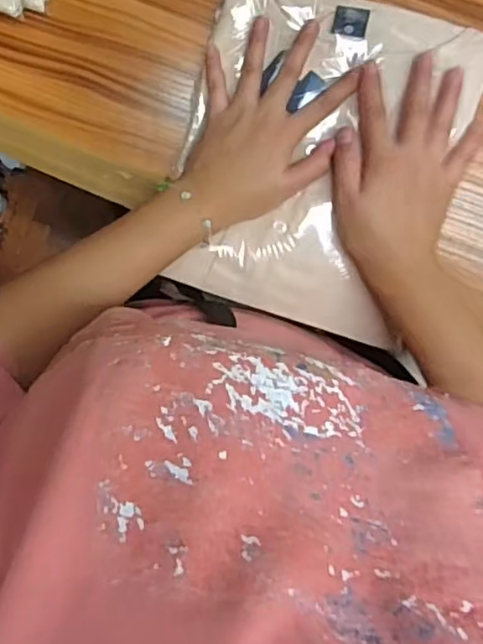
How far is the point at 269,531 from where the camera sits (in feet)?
0.752

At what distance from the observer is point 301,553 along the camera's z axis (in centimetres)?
23.0

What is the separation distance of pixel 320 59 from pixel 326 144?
6.9cm

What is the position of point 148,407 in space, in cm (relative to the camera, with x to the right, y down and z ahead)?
(-3.7, 3.0, 24.0)

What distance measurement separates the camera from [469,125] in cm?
47.9

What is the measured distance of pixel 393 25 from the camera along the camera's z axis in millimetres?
467

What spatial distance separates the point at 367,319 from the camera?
0.501 meters

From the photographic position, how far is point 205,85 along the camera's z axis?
0.474 meters

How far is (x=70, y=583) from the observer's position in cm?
18.6

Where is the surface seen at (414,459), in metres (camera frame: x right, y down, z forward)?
(0.066, 0.051, 0.280)

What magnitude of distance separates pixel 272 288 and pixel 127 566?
32.2 cm

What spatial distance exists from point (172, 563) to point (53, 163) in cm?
37.4

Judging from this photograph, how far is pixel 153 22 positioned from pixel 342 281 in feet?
0.854

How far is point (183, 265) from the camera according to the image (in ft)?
1.634

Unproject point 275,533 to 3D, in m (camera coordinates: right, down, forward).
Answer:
(0.008, 0.067, 0.229)

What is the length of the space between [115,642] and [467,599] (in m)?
0.119

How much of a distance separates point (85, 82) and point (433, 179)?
0.283m

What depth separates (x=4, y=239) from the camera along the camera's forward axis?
4.474ft
